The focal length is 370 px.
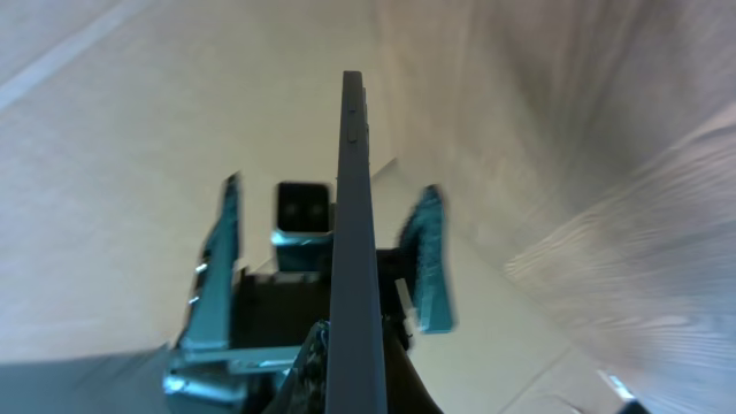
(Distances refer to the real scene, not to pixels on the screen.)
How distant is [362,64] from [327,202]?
1.269 feet

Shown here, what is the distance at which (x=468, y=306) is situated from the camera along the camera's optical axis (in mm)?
942

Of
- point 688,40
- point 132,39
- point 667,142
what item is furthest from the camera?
point 132,39

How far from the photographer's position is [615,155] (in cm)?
33.9

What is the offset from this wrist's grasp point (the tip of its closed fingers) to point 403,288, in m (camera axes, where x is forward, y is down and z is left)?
(0.141, 0.017, -0.024)

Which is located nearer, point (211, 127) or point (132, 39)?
point (132, 39)

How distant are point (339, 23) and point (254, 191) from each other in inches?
12.84

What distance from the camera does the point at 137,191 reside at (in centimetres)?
50.1

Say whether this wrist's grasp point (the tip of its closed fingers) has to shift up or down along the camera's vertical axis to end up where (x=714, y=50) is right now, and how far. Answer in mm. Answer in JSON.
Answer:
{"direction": "up", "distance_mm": 127}

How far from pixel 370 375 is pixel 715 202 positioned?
0.36 metres

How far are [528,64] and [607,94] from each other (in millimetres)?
76

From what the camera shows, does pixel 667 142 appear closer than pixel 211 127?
Yes

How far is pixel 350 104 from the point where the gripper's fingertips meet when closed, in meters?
0.08

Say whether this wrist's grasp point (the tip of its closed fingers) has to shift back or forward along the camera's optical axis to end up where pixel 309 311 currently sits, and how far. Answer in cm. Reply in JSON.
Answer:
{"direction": "forward", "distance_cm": 11.1}

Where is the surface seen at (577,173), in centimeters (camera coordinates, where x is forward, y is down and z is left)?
(40.1, -3.5, -23.0)

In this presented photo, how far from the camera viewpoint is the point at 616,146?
330mm

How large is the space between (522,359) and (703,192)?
28.89 inches

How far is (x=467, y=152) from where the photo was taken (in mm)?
579

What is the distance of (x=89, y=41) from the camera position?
325 millimetres

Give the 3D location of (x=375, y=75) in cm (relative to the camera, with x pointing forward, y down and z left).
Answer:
(63.2, -22.1, -1.8)

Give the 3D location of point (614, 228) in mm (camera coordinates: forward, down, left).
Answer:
(419, 26, -283)

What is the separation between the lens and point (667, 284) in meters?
0.41

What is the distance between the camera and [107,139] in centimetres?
41.2

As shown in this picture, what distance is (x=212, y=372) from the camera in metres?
0.24

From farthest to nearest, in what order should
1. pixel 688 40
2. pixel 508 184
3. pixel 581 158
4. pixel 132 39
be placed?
pixel 508 184
pixel 581 158
pixel 132 39
pixel 688 40

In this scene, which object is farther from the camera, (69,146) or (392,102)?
(392,102)

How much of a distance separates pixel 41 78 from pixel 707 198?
56.9 cm
